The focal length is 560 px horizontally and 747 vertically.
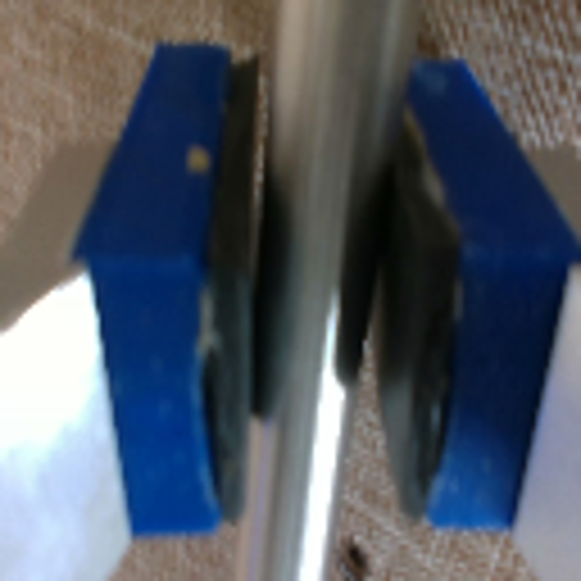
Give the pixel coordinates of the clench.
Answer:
(338,138)

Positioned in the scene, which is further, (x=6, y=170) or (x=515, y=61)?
(x=6, y=170)

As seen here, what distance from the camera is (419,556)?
20.9 centimetres

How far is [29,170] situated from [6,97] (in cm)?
2.2

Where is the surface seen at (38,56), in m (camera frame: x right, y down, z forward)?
(-0.093, -0.064, 0.208)

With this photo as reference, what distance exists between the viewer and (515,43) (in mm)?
142

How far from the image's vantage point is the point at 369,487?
210 mm

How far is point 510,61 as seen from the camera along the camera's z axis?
144mm

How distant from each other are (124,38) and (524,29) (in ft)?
0.408

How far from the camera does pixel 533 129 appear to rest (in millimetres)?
146

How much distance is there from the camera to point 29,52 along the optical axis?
0.209m

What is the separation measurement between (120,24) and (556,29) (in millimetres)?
133

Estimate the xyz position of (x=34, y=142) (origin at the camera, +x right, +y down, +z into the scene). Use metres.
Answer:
(-0.101, -0.043, 0.223)

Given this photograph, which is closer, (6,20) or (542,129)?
(542,129)

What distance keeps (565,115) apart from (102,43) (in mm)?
147

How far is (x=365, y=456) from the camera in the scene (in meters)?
0.207

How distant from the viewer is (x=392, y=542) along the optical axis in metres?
0.213
